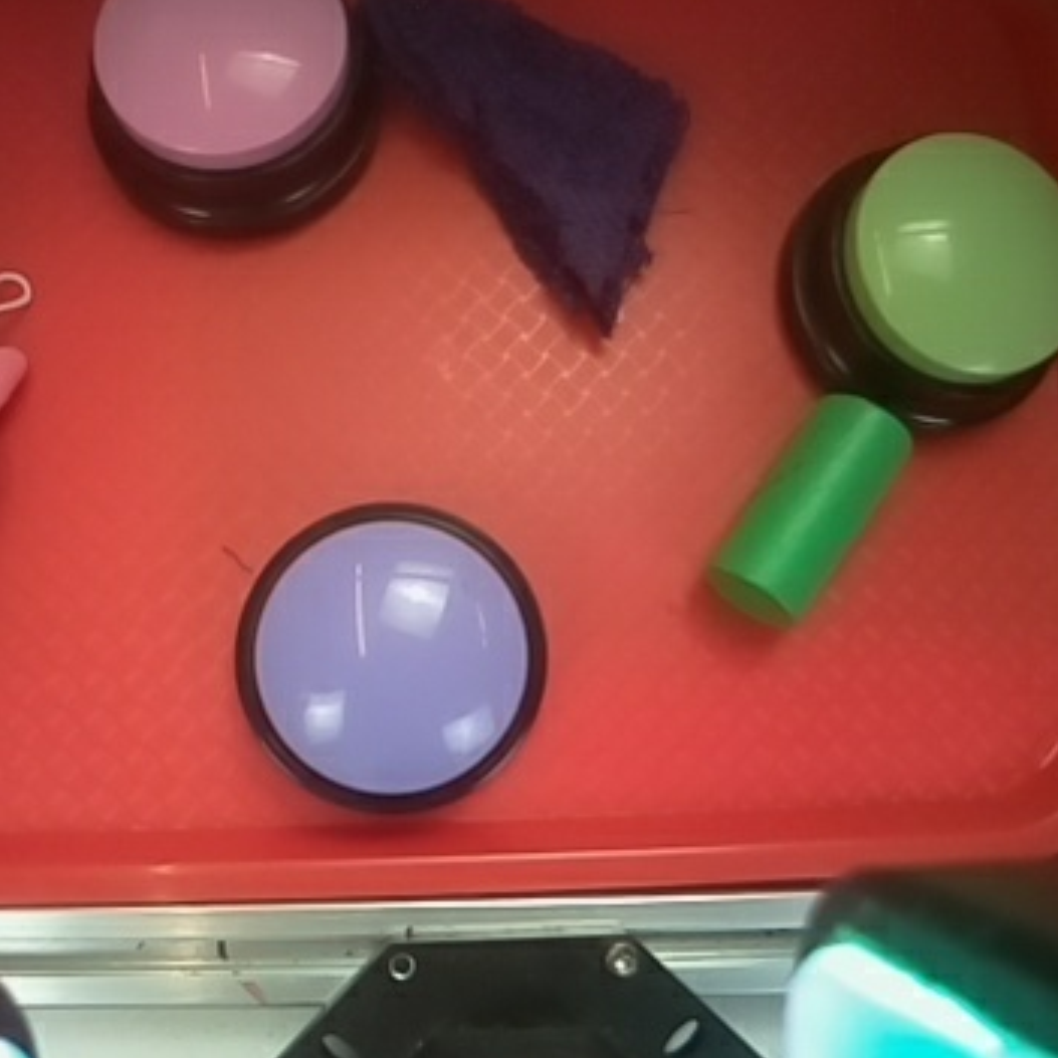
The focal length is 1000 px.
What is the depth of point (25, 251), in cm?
32.9
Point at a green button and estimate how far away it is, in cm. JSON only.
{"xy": [960, 260], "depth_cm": 28.5}
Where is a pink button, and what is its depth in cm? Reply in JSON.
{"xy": [227, 73], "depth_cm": 29.9}
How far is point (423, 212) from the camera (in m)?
0.329
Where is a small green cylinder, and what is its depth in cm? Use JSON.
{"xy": [815, 507], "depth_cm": 29.5}
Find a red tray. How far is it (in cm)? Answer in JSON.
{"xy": [119, 812], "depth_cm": 31.9}
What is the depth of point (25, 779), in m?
0.319
